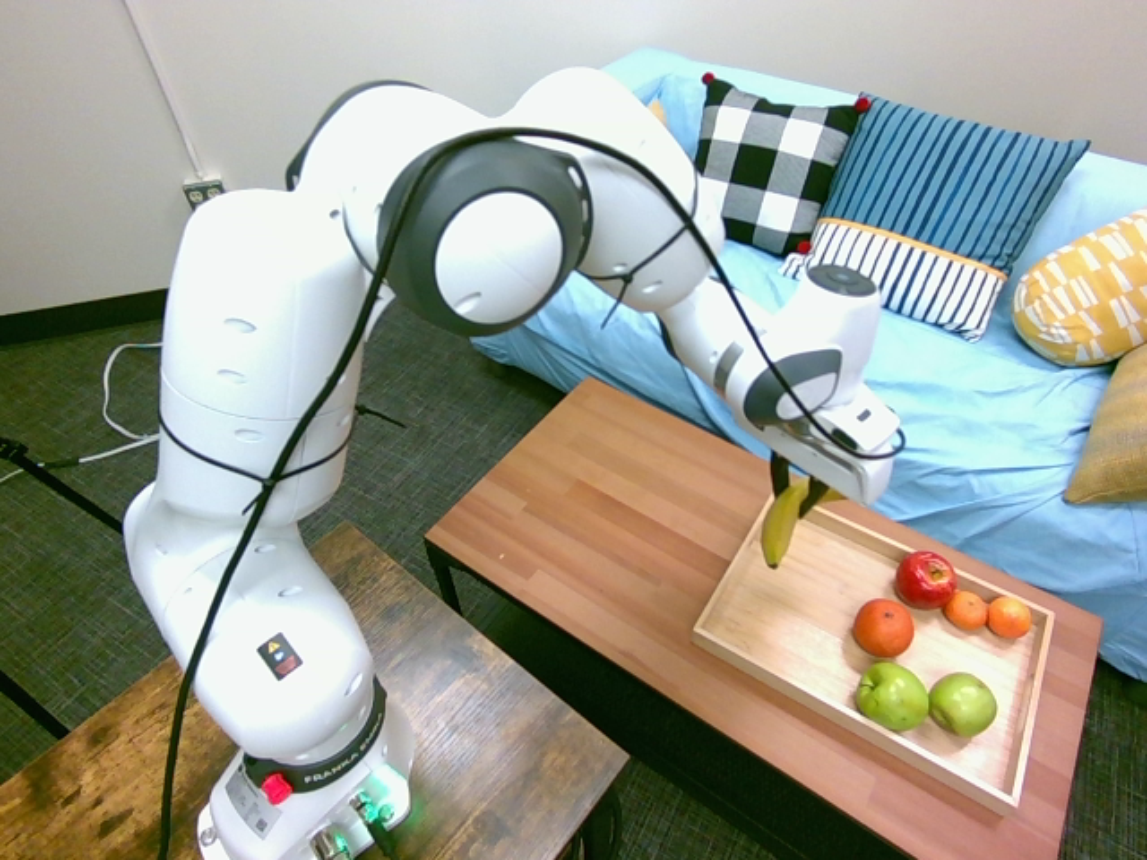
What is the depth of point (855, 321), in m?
0.694
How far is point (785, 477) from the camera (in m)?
0.922
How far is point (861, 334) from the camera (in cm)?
70.6
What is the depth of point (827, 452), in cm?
82.7
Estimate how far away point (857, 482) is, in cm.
81.1
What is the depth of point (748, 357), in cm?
69.4
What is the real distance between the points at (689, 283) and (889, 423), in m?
0.374
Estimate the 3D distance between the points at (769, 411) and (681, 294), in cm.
21.8
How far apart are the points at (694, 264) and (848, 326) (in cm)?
25.8
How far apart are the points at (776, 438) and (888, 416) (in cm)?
14.0
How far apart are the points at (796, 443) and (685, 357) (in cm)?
19.9
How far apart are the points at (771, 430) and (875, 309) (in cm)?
22.4
